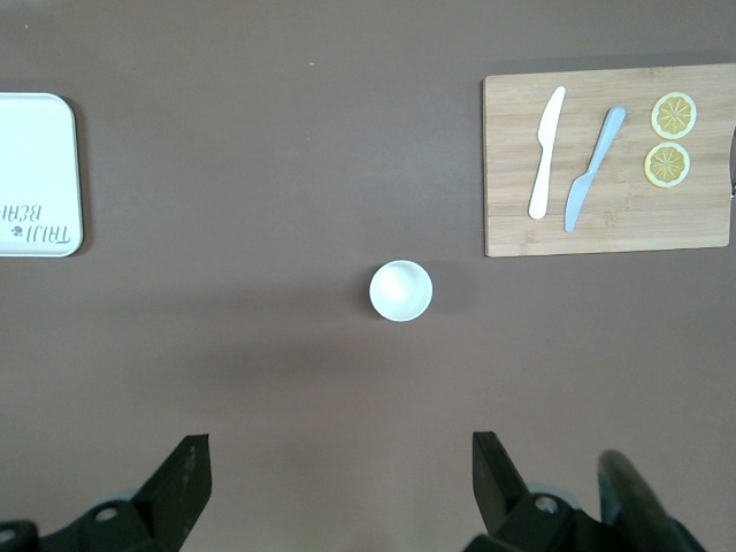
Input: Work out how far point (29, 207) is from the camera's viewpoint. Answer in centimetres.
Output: The estimated depth of point (29, 207) from the camera is 61.8 centimeters.
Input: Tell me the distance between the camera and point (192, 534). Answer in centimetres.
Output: The camera is separated from point (192, 534) by 67.7 centimeters.
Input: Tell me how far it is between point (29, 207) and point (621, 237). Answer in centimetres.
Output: A straight line from point (29, 207) to point (621, 237) would be 82.6 centimeters long.
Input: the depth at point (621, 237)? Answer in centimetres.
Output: The camera depth at point (621, 237) is 61.0 centimeters.
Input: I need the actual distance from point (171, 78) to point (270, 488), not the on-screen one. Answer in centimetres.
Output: Measured in 3D, the distance from point (171, 78) to point (270, 488) is 60.5 centimeters.
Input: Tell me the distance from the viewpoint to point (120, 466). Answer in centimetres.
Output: From where the picture was taken, point (120, 466) is about 66.7 centimeters away.
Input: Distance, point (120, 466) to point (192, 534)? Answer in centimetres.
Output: The direct distance between point (120, 466) and point (192, 534) works out to 15.2 centimeters.
